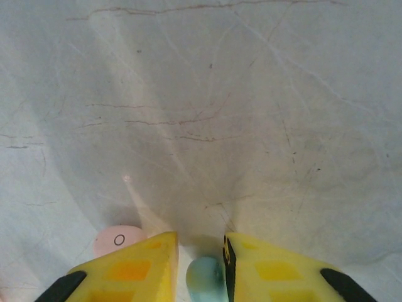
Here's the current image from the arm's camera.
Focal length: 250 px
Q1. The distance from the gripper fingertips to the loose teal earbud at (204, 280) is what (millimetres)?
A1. About 12 mm

